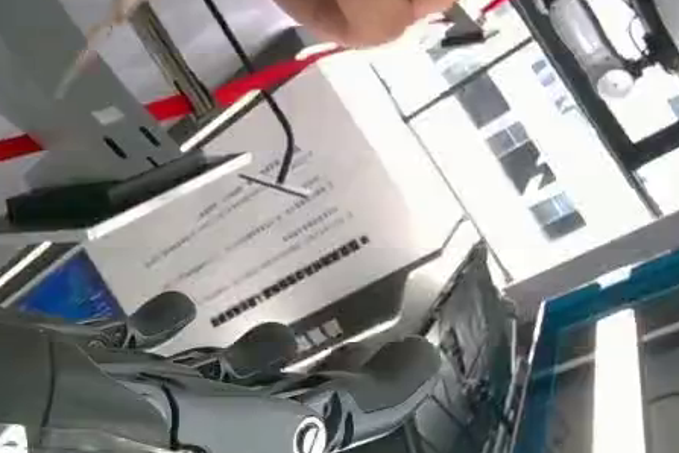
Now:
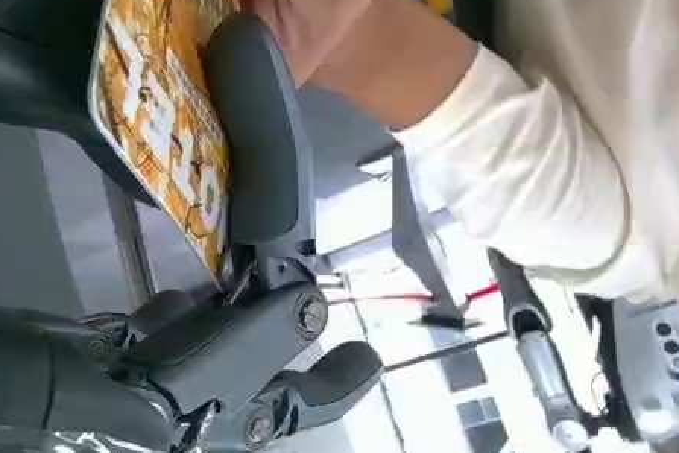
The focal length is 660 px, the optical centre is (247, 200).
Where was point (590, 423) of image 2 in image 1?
[633, 67]
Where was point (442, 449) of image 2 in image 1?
[484, 170]
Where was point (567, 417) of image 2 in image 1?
[610, 68]
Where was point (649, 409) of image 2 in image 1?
out of view
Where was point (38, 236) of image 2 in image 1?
[58, 29]
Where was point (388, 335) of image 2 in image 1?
[408, 80]
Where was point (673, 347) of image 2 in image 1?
out of view
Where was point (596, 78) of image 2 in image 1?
out of view
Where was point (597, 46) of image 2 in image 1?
out of view
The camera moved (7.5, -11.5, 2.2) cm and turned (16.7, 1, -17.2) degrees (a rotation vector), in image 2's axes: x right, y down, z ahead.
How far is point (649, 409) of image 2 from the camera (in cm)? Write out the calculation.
In image 1: out of view, so can't triangulate
Depth by eye ≈ 149.2 cm
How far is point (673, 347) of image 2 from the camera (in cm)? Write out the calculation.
In image 1: out of view, so can't triangulate
Depth by eye ≈ 147.2 cm
